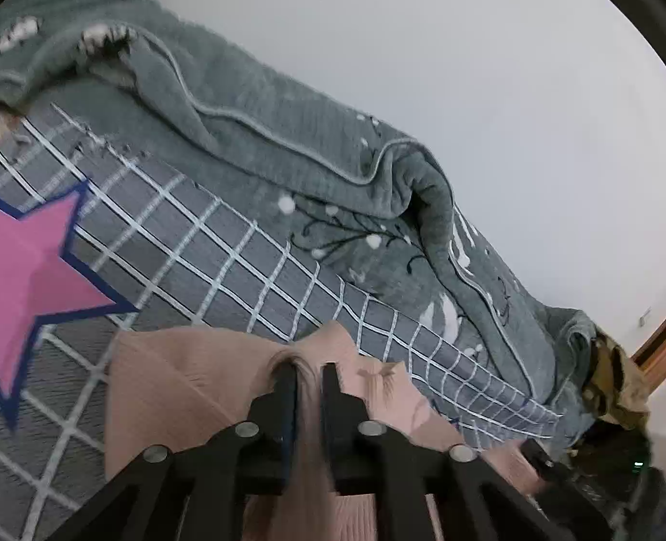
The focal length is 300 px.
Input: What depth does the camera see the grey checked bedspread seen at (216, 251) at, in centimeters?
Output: 24.4
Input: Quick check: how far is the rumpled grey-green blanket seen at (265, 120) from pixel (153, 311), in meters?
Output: 0.234
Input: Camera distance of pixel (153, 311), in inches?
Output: 7.0
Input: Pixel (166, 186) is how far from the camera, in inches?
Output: 8.9
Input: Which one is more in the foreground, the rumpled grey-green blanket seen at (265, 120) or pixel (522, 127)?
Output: rumpled grey-green blanket seen at (265, 120)
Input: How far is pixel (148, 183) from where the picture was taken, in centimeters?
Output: 21.3
